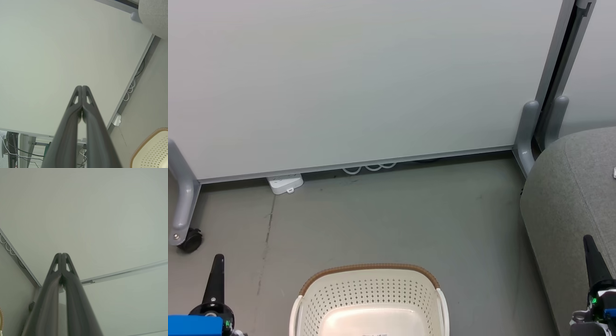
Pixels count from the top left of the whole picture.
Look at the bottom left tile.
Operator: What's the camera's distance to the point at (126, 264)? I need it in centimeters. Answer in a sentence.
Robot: From the lens, the point at (126, 264) is about 87.2 centimeters away.
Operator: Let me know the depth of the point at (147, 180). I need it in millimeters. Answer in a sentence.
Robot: In this image, the depth of the point at (147, 180) is roughly 575 millimeters.
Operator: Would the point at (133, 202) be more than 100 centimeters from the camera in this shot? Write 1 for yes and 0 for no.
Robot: 0
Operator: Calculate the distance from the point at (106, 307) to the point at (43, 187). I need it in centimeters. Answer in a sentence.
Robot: The actual distance between the point at (106, 307) and the point at (43, 187) is close to 113.9 centimeters.
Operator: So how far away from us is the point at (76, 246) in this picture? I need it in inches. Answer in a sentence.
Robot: Along the camera's viewing axis, the point at (76, 246) is 29.0 inches out.
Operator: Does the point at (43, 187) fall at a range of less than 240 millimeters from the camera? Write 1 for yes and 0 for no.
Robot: 0
